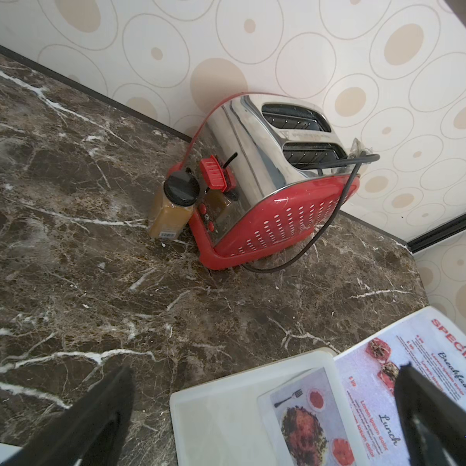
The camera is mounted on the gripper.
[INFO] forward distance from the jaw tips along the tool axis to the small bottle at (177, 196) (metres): 0.241
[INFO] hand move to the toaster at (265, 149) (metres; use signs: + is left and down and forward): -0.003, -0.029, 0.263
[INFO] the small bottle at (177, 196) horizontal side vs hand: left
